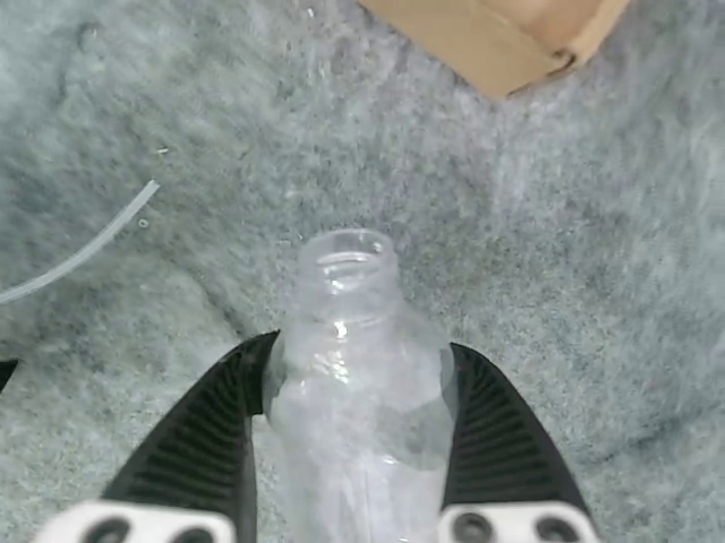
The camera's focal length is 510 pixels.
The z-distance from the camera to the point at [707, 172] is 17.1 cm.
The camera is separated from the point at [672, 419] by 18.7 cm.
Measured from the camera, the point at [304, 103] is 16.0 cm away.
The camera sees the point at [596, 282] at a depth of 17.7 cm.
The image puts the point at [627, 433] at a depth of 18.8 cm.
